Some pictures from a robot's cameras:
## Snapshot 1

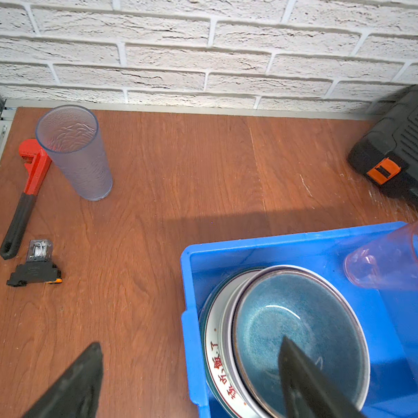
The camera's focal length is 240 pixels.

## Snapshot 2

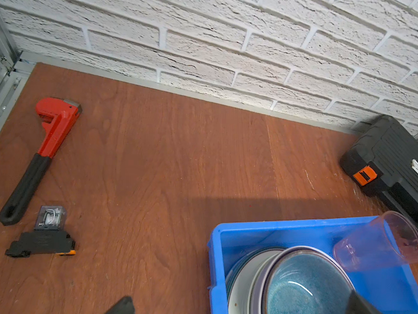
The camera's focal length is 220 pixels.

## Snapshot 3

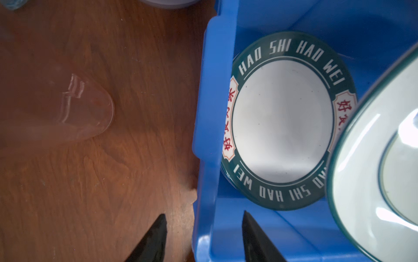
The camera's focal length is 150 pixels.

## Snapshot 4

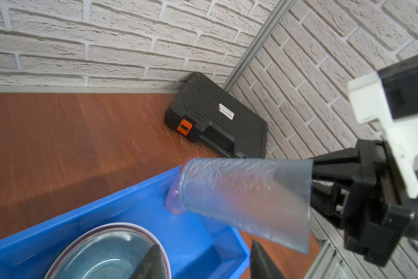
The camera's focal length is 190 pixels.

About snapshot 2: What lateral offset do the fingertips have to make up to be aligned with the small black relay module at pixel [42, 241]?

left 27.5 cm

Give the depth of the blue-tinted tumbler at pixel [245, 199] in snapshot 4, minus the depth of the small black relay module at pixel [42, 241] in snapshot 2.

-12.2 cm

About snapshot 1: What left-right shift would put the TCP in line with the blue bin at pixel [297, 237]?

right 15.6 cm

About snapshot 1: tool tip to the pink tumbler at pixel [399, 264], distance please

34.2 cm

